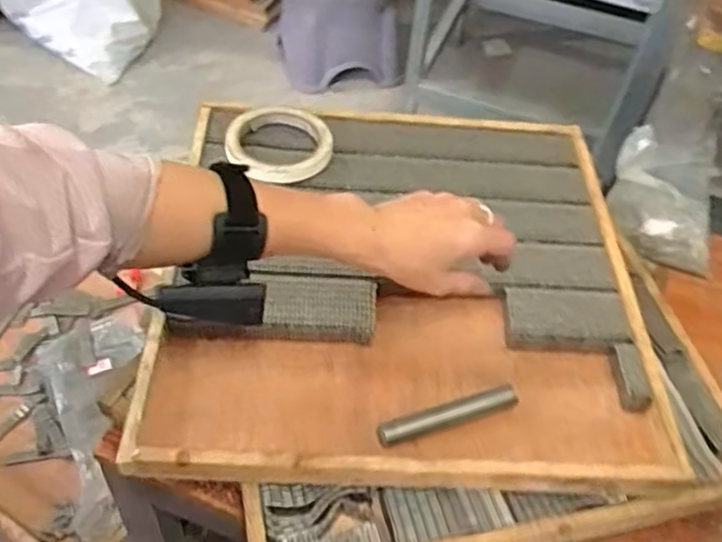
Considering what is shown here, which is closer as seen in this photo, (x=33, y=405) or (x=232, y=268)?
(x=232, y=268)

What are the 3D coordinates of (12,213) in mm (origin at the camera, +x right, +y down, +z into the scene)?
(-158, -26, 325)

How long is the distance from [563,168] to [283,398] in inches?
14.97

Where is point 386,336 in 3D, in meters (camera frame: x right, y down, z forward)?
(0.021, 0.054, 0.592)

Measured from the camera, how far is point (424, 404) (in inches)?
21.58

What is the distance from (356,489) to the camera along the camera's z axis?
20.19 inches

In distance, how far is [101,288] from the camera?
1.08 m

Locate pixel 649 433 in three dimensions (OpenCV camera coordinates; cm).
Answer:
(21.6, 12.2, 53.7)

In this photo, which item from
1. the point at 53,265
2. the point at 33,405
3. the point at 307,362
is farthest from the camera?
the point at 33,405

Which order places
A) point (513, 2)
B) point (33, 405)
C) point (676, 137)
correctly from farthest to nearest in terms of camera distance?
point (513, 2) > point (33, 405) > point (676, 137)

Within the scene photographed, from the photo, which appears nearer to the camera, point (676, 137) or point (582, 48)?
point (676, 137)

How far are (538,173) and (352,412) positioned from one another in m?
0.33

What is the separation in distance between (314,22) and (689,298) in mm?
1267

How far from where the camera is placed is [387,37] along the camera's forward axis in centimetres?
171.6

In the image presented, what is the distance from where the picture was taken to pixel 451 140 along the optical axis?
0.74 metres

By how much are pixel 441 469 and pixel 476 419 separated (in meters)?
0.06

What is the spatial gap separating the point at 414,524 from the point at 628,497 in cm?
15.8

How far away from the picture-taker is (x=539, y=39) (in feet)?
6.60

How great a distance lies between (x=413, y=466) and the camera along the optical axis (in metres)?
0.50

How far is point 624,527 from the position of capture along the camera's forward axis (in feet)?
1.73

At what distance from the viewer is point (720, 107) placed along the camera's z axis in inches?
27.66

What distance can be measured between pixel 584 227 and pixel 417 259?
23.7cm
